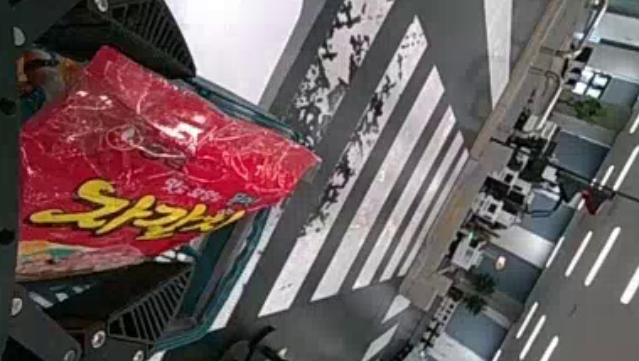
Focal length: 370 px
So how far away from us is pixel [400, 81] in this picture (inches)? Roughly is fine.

About 102 inches from the camera.

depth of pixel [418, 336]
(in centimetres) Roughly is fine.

That's 1351 centimetres.

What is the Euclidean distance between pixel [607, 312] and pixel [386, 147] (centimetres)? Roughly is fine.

481 centimetres

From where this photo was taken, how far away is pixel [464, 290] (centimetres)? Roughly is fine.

The camera is 1383 centimetres from pixel [464, 290].

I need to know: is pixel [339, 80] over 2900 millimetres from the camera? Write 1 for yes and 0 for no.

0

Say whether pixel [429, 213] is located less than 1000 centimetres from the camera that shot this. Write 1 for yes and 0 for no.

1

